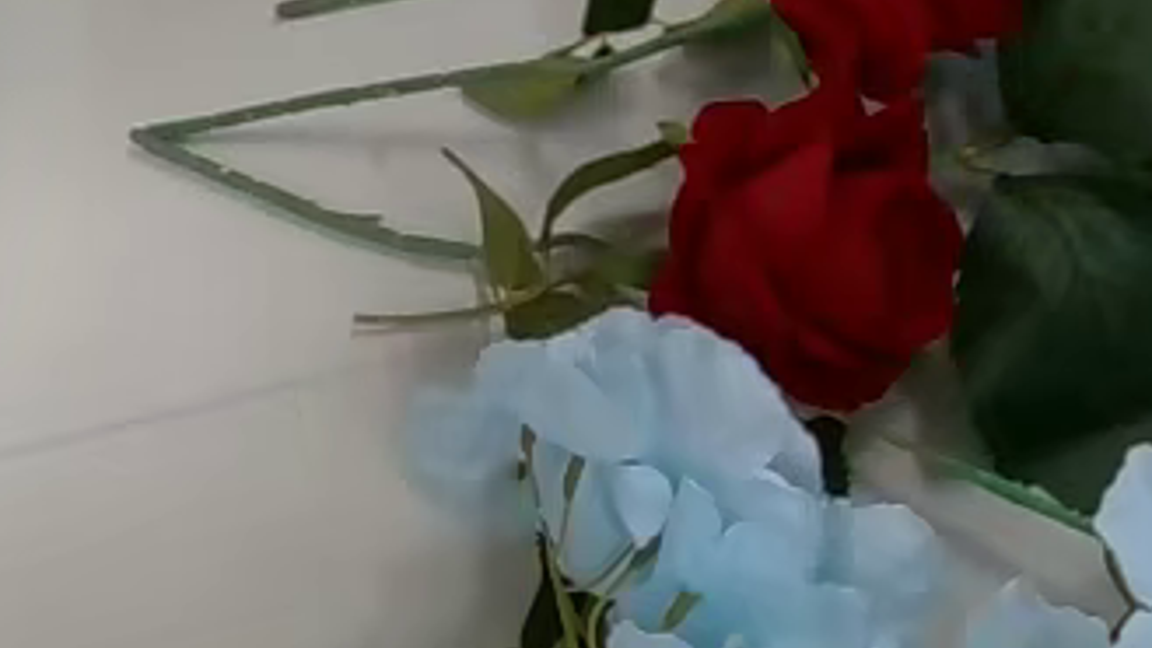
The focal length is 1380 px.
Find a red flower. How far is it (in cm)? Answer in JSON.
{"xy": [831, 246], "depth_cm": 35.7}
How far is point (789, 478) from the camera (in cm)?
33.1
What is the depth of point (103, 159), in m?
0.537
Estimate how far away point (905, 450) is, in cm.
39.4
